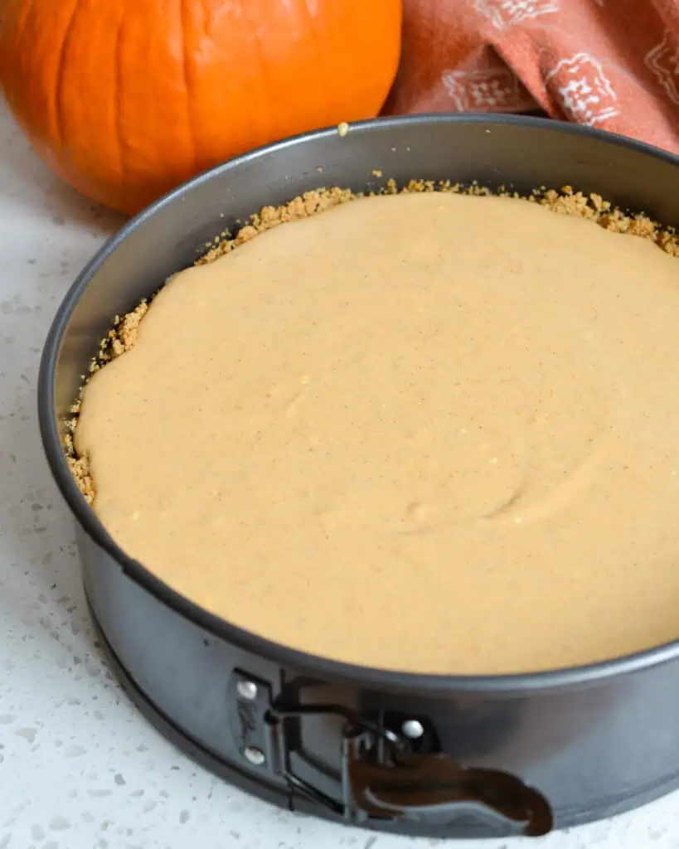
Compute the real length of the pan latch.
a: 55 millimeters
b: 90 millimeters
b
